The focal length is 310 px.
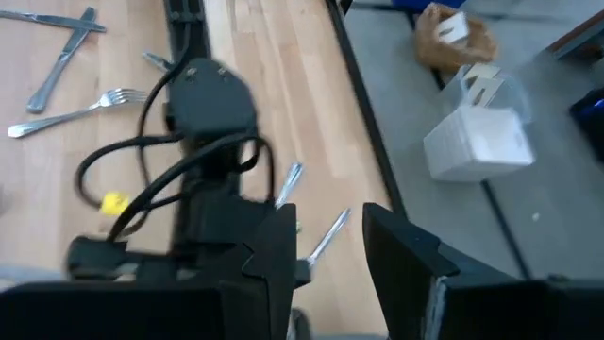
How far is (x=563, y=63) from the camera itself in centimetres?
253.1

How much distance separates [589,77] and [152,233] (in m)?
3.466

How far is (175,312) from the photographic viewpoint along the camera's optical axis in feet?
0.112

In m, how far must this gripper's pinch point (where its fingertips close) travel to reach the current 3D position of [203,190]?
0.160

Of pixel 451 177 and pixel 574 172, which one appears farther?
pixel 574 172

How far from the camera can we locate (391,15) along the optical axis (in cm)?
213.9

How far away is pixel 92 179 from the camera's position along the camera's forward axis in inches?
17.68

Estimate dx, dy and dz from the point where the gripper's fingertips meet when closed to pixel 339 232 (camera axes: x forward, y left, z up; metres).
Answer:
(0.418, -0.056, -0.093)

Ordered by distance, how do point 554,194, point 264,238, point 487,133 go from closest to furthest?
point 264,238
point 487,133
point 554,194

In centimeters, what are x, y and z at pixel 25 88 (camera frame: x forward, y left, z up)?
(47.0, 42.5, 12.3)

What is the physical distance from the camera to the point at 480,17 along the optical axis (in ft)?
8.069

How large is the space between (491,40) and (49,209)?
7.717ft

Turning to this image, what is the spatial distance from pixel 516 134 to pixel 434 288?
1.855 m

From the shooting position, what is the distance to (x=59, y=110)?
473 millimetres

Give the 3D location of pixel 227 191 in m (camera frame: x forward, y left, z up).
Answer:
(0.246, 0.058, -0.019)

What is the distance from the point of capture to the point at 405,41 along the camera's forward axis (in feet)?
6.812

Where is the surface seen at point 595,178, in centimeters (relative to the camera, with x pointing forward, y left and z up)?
(208.7, -202.9, -7.2)

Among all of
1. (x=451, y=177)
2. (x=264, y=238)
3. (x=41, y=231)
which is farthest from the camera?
(x=451, y=177)

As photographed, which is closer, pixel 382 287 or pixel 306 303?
pixel 382 287

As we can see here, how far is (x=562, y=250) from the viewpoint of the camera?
1.766 meters

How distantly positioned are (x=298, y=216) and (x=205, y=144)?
1.039 ft

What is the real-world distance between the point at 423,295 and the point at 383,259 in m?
0.021

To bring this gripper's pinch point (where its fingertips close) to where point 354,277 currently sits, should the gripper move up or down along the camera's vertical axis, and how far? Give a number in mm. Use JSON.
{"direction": "down", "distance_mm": 162}

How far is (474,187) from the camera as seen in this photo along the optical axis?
176.5 centimetres

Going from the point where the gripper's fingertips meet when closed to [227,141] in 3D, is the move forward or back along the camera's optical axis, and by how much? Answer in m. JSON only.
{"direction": "forward", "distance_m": 0.115}

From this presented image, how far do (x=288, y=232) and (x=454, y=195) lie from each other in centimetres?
184.4

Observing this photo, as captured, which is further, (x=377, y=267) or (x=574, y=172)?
(x=574, y=172)
